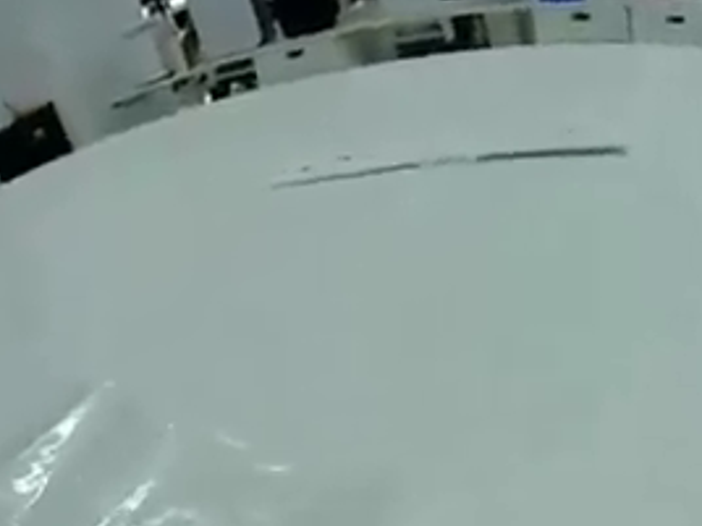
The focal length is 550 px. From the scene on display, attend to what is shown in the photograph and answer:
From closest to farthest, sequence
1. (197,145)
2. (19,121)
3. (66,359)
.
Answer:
(66,359), (197,145), (19,121)

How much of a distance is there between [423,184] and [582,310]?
20.3 centimetres

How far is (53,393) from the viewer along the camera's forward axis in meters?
0.29

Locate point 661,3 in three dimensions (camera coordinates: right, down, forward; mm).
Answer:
(1222, -1123, 1818)

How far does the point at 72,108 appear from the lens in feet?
7.40

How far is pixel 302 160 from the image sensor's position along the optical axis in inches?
21.77

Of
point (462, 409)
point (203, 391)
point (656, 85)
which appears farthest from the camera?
point (656, 85)

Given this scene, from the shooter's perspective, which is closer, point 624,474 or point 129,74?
point 624,474

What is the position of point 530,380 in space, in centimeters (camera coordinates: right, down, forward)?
(7.3, 4.6, 21.3)

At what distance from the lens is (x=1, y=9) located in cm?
202.8

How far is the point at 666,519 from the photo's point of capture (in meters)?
0.14

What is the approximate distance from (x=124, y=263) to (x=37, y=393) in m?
0.17

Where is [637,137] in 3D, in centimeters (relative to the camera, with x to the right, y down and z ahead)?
(25.0, -12.3, 43.8)

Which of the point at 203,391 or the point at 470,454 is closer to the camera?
the point at 470,454

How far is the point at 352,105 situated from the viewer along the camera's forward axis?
0.73m

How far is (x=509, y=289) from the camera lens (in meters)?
0.27

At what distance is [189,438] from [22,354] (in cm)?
21.0

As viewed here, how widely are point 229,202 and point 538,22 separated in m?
1.94

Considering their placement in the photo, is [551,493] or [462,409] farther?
[462,409]

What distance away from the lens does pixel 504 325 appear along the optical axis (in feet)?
0.81

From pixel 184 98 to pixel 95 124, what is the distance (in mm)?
435

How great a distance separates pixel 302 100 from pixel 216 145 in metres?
0.19

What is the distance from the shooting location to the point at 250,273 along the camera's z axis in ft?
1.18
